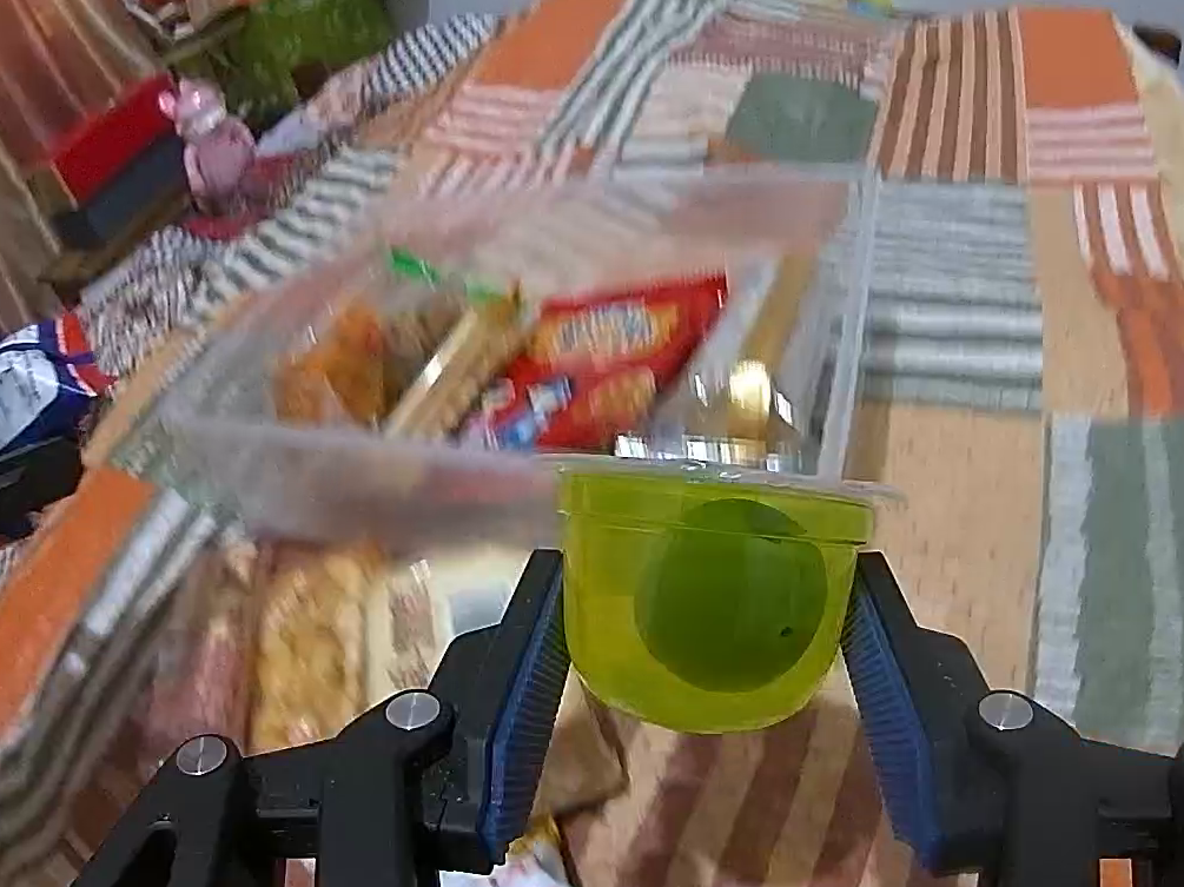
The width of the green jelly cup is 4.0 centimeters.
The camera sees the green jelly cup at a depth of 9.7 centimeters.
